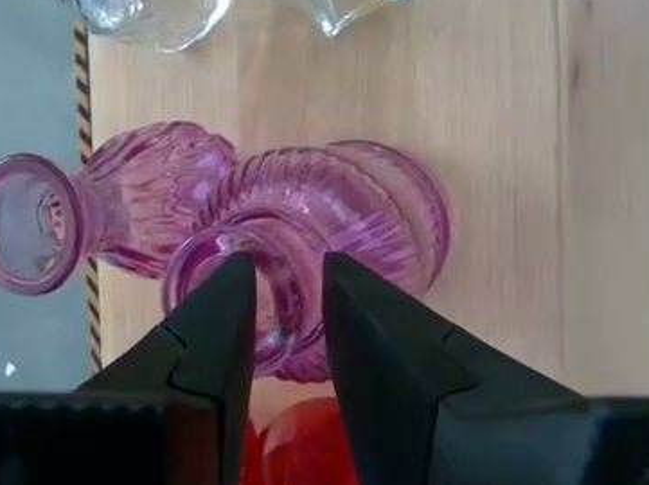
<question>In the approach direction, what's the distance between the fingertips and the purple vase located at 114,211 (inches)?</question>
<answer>Something like 2.2 inches.</answer>
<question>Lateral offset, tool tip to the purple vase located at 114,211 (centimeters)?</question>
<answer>From here, 4.7 centimeters left.</answer>
